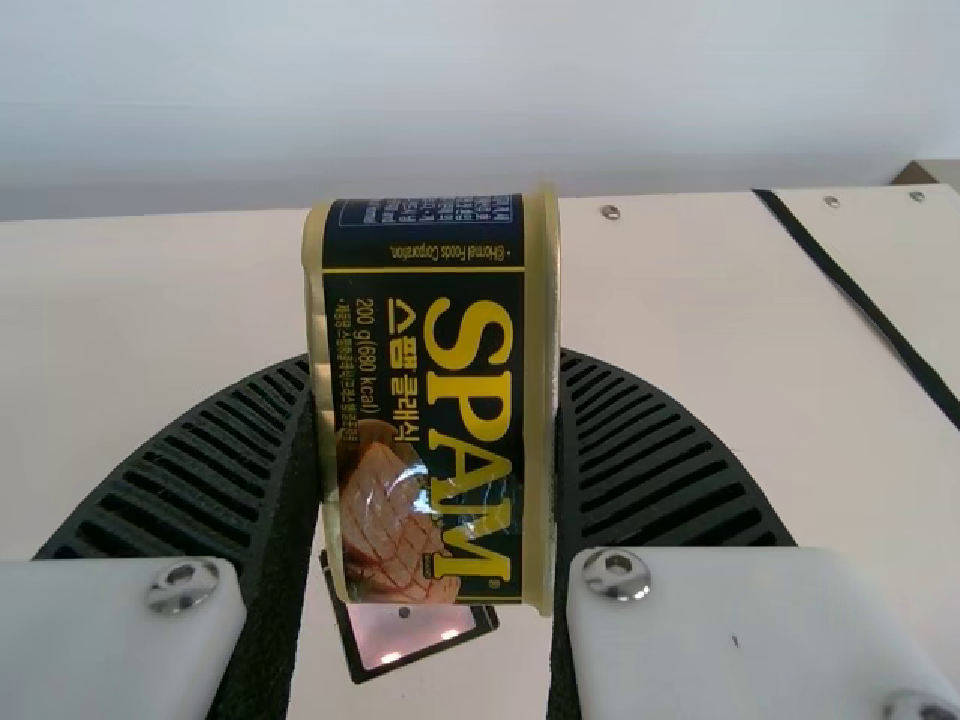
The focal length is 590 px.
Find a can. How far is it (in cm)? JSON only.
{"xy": [435, 291], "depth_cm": 10.6}
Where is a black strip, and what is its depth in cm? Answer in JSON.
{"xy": [927, 378], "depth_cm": 40.4}
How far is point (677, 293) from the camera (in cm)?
38.4
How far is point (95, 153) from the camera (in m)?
0.316
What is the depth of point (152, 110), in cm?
30.9
